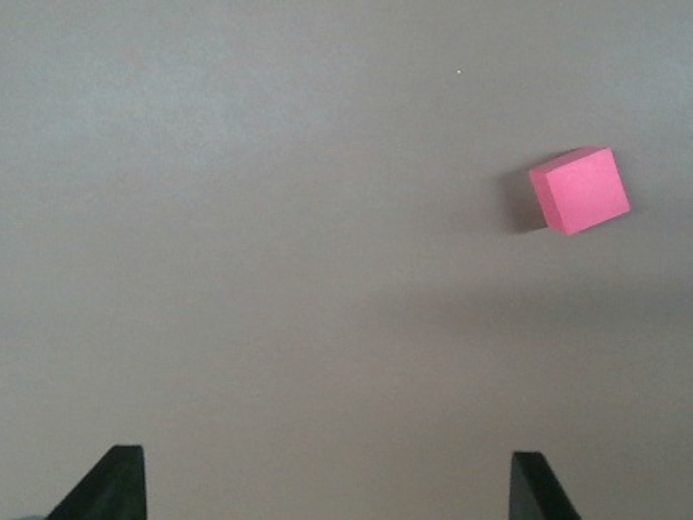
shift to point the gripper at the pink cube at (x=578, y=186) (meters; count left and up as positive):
(-0.191, +0.084)
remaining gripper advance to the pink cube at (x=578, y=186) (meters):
0.381
